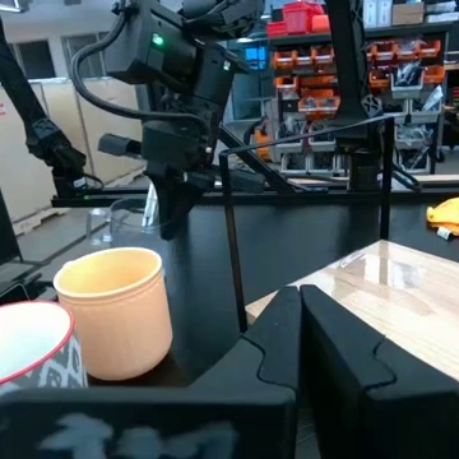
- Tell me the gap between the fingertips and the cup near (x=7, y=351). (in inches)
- Approx. 8.4 inches.
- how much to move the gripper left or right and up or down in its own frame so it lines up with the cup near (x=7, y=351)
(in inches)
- Left by 6.2 inches, down by 3.8 inches.
